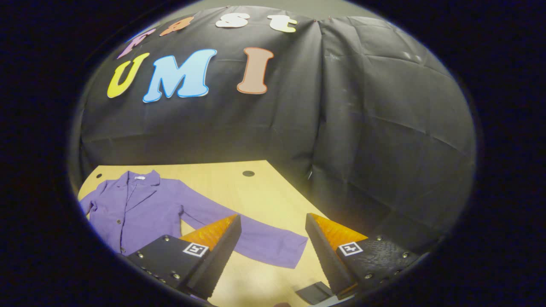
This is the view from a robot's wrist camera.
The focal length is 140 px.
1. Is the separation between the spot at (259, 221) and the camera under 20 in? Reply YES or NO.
YES
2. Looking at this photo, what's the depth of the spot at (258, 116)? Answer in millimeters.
The depth is 634 mm.
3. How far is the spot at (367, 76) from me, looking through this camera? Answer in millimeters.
That's 402 mm.
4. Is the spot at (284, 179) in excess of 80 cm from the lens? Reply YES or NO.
NO
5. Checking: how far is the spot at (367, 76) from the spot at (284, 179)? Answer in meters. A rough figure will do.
Straight line: 0.66 m.
